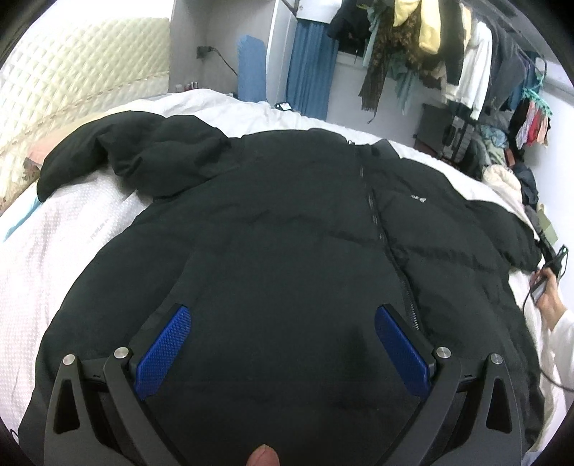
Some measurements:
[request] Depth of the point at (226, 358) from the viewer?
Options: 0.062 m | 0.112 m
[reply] 0.112 m
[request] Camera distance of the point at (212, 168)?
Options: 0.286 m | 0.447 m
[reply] 0.286 m
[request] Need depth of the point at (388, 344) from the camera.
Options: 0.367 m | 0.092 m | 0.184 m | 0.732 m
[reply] 0.092 m
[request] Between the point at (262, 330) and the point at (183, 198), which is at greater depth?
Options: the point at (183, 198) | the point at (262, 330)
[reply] the point at (183, 198)
